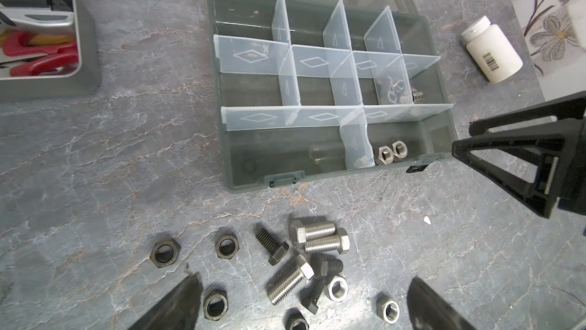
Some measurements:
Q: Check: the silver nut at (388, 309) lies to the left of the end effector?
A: no
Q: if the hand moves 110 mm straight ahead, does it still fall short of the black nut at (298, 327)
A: no
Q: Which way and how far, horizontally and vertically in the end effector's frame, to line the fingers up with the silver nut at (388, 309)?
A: 0.104 m right and 0.177 m down
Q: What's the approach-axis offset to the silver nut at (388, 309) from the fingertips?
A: 0.096 m
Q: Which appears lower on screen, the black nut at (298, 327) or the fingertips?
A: the black nut at (298, 327)
